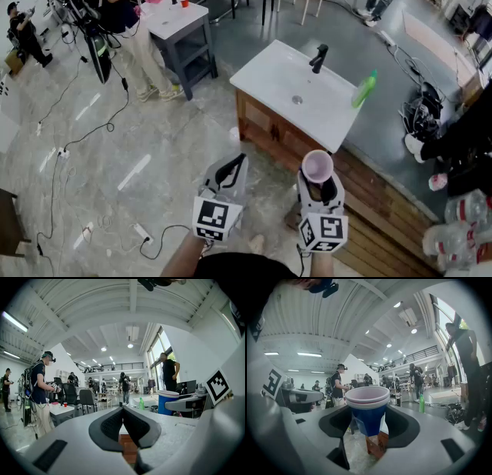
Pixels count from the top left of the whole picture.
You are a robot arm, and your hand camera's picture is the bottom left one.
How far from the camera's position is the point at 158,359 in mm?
3767

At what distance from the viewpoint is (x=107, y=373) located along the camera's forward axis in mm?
6261

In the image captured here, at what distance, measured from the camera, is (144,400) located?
3.01 meters

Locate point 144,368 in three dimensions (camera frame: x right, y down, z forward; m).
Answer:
(2.395, -0.946, 6.030)

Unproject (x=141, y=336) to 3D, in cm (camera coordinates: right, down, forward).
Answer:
(175.3, -361.7, 452.0)

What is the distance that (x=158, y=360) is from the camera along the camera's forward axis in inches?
148.76

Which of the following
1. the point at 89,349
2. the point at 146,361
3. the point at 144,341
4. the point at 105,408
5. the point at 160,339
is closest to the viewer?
the point at 105,408

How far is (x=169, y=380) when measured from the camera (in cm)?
122.1

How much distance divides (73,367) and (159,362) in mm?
6346

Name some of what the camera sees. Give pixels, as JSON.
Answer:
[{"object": "cups", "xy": [163, 404]}]

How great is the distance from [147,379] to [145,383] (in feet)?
1.77

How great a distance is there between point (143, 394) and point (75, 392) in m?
4.96

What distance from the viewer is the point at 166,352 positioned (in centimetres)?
285.8

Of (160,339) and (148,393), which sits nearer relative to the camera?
(160,339)

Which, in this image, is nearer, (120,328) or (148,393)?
(120,328)

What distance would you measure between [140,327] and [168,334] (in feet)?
8.50

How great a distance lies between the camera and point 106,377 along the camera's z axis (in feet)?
21.80

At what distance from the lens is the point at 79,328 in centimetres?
110.9
